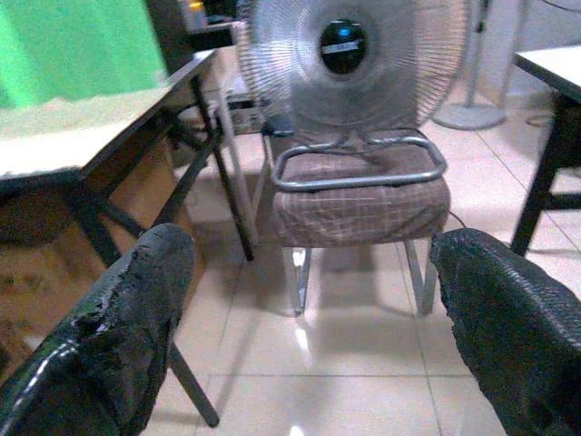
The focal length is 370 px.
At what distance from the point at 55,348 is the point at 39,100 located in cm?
85.5

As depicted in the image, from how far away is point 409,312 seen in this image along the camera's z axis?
941mm

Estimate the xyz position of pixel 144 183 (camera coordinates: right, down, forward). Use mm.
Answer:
(-354, -73, 904)

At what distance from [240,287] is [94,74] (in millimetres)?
682

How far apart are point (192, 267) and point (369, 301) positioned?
95.1cm

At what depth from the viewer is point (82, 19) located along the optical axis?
63.8cm

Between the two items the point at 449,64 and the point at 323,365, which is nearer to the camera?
the point at 449,64

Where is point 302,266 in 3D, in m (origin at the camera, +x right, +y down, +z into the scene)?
(0.043, 0.159, 1.104)

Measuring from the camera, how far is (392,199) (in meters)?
0.74

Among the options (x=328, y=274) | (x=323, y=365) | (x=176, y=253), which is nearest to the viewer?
(x=176, y=253)

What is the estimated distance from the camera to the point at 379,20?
646 mm

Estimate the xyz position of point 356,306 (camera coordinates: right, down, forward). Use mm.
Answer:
(183, 250, 987)

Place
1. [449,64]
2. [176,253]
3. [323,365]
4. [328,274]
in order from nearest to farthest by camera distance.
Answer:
[176,253]
[449,64]
[323,365]
[328,274]

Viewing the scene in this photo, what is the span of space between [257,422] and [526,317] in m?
0.86

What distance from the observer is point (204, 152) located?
92.0 cm

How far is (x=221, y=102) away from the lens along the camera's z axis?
3.382 feet

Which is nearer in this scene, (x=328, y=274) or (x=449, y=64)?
(x=449, y=64)

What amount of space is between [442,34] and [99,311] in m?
0.73

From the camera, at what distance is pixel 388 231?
771 mm

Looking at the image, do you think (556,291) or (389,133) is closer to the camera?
(556,291)

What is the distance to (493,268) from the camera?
0.07 meters

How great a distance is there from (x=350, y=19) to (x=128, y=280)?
700 mm

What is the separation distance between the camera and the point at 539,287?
0.07 metres
